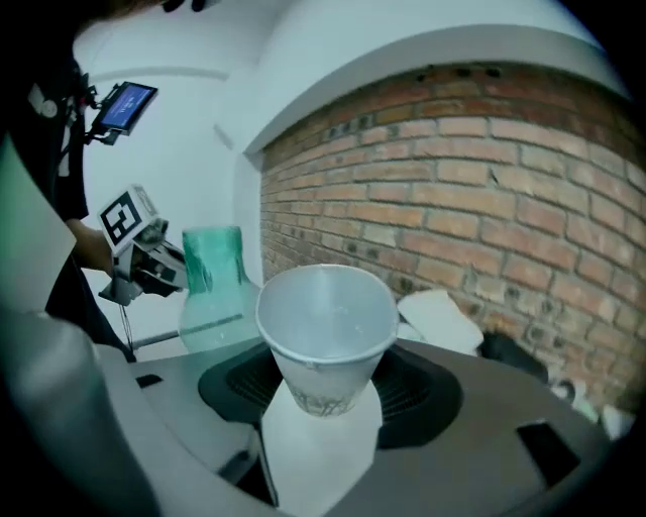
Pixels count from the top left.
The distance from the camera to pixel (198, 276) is 5.0 inches.
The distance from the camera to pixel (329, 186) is 20.6 inches.
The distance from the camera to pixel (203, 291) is 5.1 inches.
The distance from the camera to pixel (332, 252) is 21.9 inches.
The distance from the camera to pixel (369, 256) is 17.4 inches.
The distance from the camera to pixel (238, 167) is 36.0 inches.
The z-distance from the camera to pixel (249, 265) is 45.7 inches.
